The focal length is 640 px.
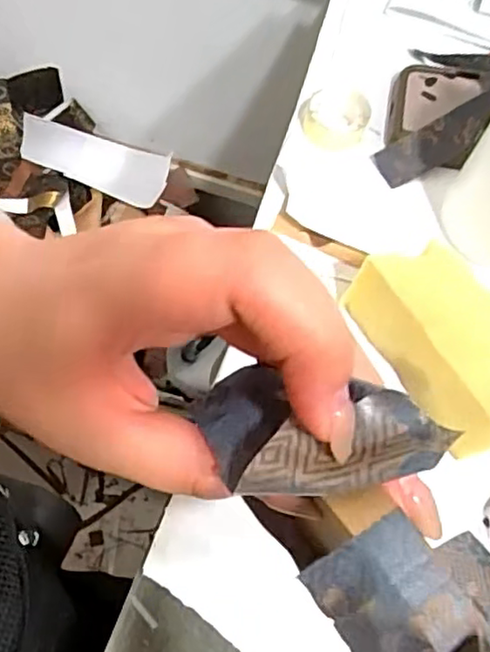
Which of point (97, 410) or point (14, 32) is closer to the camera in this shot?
point (97, 410)

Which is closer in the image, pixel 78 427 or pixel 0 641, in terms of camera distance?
pixel 78 427

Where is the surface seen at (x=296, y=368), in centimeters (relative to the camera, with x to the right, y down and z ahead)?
(1.0, 0.9, 13.9)

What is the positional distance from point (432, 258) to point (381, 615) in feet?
0.808

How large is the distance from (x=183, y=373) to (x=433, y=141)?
47.9 cm

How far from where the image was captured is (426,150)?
42.2 centimetres

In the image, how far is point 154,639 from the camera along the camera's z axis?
11.65 inches

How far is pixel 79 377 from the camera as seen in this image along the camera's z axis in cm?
16.8

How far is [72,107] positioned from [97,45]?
0.118m

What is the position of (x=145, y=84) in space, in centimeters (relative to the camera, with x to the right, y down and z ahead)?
(-12.1, -28.5, 75.0)

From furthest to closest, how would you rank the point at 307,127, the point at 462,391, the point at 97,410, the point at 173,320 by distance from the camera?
the point at 307,127, the point at 462,391, the point at 97,410, the point at 173,320

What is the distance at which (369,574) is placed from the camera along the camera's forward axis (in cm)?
14.1

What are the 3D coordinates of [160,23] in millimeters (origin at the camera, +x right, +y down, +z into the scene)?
(-88, -305, 645)

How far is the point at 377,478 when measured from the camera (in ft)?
0.474

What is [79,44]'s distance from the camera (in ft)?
2.319

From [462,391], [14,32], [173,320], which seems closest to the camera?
[173,320]

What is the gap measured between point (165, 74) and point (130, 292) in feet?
2.126

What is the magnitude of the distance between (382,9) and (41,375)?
43.8cm

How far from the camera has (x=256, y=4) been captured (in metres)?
0.616

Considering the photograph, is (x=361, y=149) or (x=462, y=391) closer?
(x=462, y=391)

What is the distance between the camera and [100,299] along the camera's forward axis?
15.5 cm

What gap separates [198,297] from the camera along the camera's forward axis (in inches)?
5.56

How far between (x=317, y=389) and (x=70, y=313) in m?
0.066
